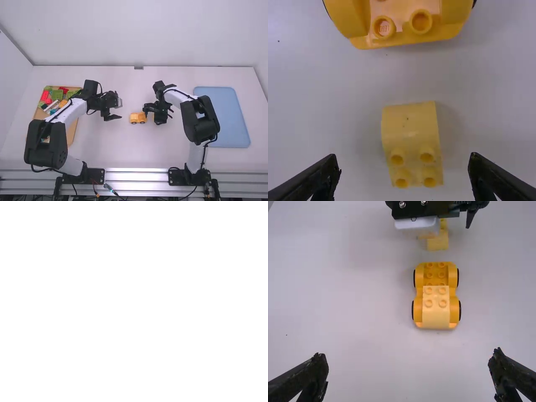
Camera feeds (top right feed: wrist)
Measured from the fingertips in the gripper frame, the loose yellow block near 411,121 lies 0.4 cm to the right, 2.8 cm up and 0.1 cm forward.
